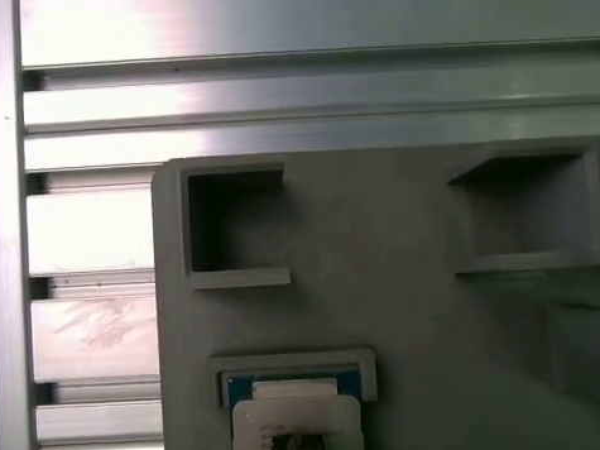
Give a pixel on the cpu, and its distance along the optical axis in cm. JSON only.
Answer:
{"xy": [267, 420], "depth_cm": 16.0}

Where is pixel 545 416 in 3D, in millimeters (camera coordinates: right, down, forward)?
(89, 69, 182)

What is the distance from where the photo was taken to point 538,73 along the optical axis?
0.202 m

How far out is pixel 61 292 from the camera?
0.603ft

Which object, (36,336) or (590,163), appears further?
(36,336)

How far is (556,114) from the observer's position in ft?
0.658

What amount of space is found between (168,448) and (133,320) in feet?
0.158

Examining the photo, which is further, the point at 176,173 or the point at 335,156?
the point at 335,156

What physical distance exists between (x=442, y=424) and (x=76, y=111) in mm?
180

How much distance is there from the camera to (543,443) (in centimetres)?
18.1

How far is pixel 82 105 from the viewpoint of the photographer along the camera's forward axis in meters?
0.190

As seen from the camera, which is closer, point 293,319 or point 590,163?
point 590,163

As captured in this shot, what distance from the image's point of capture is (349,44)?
19.7 centimetres

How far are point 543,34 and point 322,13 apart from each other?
0.085m

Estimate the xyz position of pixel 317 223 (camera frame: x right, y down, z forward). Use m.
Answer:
(0.006, 0.000, 0.184)

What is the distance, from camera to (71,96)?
0.623ft

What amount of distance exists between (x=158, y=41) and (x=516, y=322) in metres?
0.170

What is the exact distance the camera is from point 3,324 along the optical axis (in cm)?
17.8
